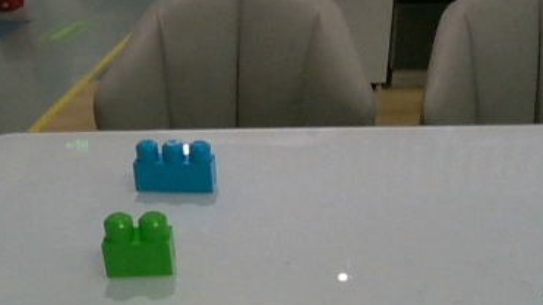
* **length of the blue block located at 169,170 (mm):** 96
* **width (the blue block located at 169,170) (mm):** 60
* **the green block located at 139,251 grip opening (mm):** 64
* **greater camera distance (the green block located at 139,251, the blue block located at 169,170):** blue block
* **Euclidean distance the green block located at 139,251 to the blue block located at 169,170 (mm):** 176
